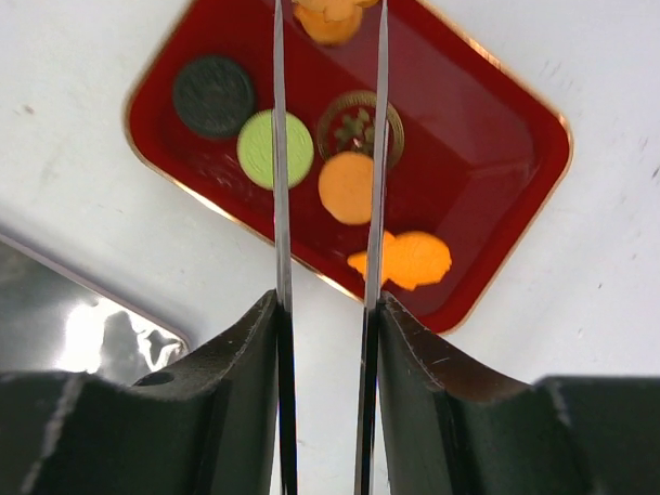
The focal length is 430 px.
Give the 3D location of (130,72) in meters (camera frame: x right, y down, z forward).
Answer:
(-0.116, -0.102, 0.245)

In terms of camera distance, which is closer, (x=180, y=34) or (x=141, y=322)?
(x=180, y=34)

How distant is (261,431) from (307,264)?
155mm

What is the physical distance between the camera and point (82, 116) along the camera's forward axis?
244 mm

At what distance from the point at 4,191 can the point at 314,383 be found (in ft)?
0.724

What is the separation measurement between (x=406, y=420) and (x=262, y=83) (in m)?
0.221

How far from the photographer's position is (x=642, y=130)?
29.1cm

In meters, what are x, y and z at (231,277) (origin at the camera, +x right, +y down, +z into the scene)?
(-0.062, 0.019, 0.267)

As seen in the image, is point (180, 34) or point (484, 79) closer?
point (180, 34)

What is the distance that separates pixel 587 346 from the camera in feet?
1.009

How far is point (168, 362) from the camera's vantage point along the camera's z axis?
0.267 metres

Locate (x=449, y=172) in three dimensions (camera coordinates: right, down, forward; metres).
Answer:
(0.077, -0.049, 0.275)

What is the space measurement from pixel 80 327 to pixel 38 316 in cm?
2.4

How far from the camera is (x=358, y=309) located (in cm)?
28.1

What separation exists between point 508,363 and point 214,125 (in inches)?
10.00

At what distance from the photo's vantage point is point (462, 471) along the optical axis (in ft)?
0.188

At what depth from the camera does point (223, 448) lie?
0.220 feet

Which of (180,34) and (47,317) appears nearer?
(180,34)

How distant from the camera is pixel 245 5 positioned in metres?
0.245

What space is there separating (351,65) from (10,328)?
259 mm

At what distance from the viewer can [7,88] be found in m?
0.238
